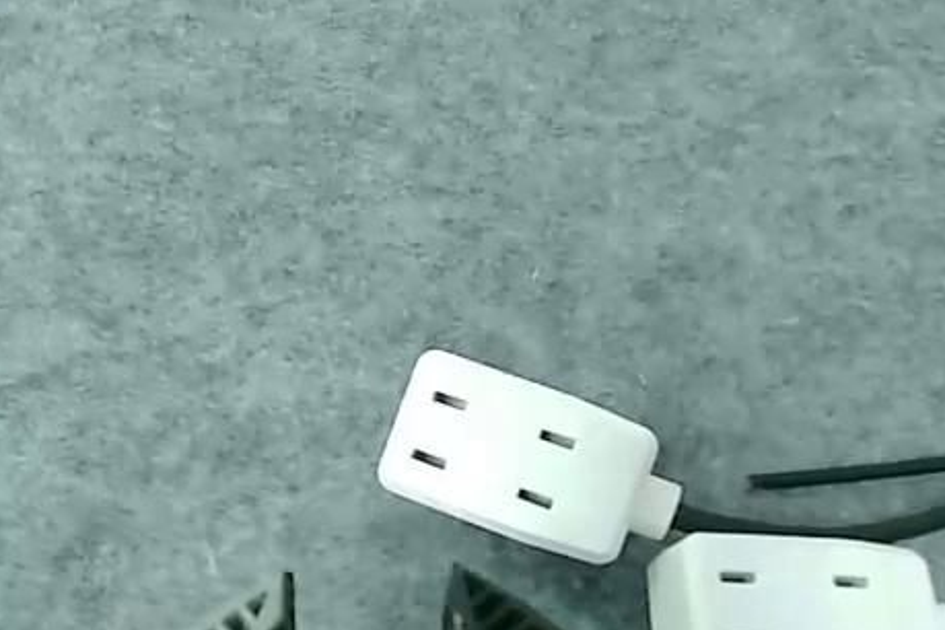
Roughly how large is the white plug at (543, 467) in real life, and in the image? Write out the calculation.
Actual size ≈ 5.6 cm
Edges: (398, 415), (671, 514)
Size in the image = √((671 - 398)² + (514 - 415)²) = 290 px
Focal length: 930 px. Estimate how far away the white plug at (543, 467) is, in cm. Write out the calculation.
Distance from the camera = focal length × actual size / size in the image = 930 × 5.6 / 290 = 18.0 cm
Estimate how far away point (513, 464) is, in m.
0.176
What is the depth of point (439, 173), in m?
0.239
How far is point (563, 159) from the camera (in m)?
0.241
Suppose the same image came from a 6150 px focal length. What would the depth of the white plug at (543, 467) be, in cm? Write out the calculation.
Distance from the camera = focal length × actual size / size in the image = 6150 × 5.6 / 290 = 118.8 cm
